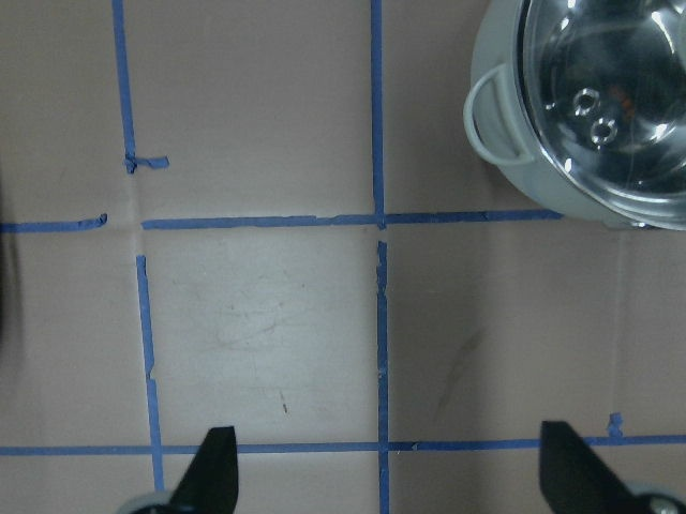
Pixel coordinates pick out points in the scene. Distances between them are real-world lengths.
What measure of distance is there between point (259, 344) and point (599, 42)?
0.410 m

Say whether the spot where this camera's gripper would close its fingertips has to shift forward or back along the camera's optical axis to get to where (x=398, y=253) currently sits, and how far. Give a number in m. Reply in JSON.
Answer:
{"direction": "forward", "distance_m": 0.330}

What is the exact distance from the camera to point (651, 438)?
1.689ft

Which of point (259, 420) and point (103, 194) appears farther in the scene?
point (259, 420)

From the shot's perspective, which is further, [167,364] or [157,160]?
[167,364]

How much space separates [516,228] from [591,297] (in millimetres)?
103

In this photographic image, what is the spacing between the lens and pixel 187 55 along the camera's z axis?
0.465m

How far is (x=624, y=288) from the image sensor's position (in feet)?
1.611

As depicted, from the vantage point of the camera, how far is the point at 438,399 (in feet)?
1.679

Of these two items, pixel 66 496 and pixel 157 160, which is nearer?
pixel 157 160

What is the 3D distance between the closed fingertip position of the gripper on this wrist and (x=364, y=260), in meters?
0.336

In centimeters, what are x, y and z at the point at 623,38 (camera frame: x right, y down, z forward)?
(22.5, -17.8, 40.2)

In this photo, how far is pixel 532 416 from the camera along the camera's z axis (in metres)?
0.513

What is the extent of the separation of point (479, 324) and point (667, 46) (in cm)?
29.0

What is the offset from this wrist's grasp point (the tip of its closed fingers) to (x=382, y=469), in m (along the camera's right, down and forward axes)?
(0.025, 0.168, 0.364)

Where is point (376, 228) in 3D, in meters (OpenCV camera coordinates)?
(0.029, -0.027, 0.487)

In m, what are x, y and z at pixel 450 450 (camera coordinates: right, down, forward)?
(0.108, 0.204, 0.520)

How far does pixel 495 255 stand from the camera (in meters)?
0.489

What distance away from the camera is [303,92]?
469 millimetres

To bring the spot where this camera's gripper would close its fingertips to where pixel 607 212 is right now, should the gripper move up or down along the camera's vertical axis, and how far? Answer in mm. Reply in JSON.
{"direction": "up", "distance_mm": 90}

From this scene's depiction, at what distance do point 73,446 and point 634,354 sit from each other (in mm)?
592

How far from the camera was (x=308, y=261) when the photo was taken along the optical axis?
493mm

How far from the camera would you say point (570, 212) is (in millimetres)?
408

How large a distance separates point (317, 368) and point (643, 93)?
38.5cm

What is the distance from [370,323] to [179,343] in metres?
0.196
